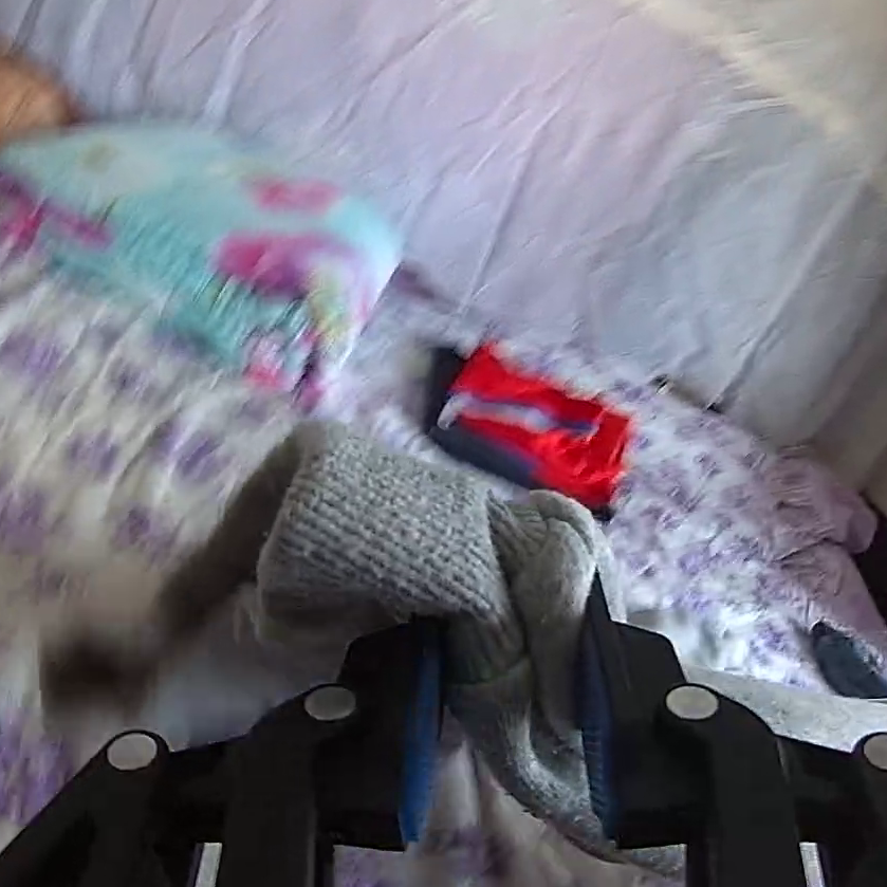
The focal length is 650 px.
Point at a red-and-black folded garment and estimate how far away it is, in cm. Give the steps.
Location: (535, 430)
Opposite edges: (437, 382), (623, 475)
Size in the image = sqrt((623 - 437)^2 + (475 - 382)^2) = 208 px
Real size: about 25.3 cm
Depth = focal length * real size / size in the image = 650 * 25.3 / 208 = 79.1 cm
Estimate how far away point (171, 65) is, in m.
0.76
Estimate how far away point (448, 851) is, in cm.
29.1
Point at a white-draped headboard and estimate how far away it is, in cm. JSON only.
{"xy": [514, 44], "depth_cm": 83.8}
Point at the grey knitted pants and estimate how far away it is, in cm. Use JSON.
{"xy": [387, 541], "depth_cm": 9.8}
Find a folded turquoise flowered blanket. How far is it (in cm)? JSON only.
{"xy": [197, 256], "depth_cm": 54.4}
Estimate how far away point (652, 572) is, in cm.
74.7
